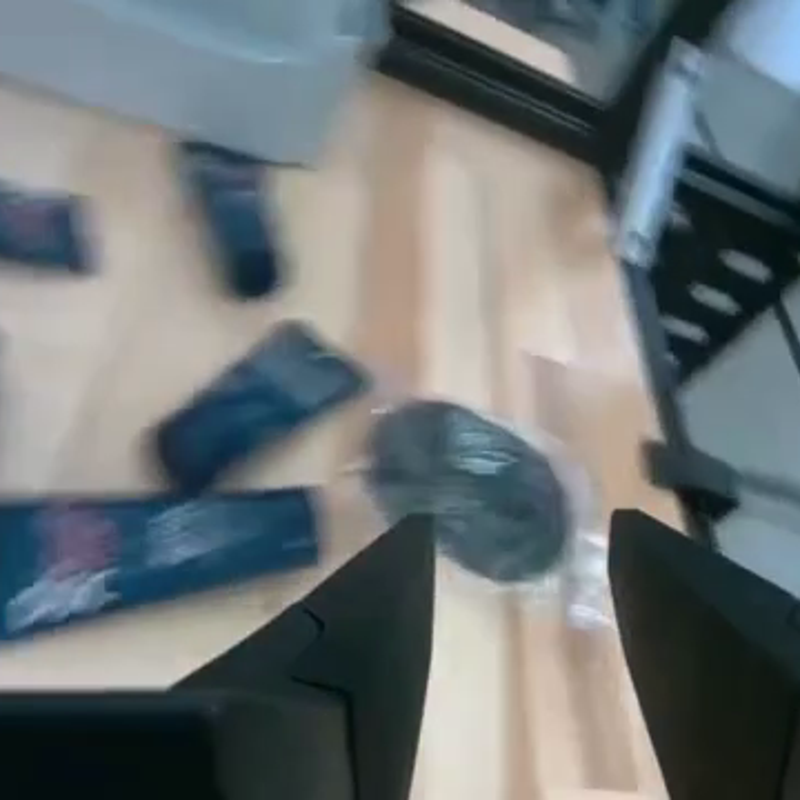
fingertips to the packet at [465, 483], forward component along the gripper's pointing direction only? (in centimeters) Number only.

18

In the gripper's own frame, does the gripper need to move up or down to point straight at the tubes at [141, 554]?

down

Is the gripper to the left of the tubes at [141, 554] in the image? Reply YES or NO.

NO

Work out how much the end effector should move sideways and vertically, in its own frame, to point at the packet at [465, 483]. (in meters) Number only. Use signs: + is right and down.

[-0.01, 0.08]

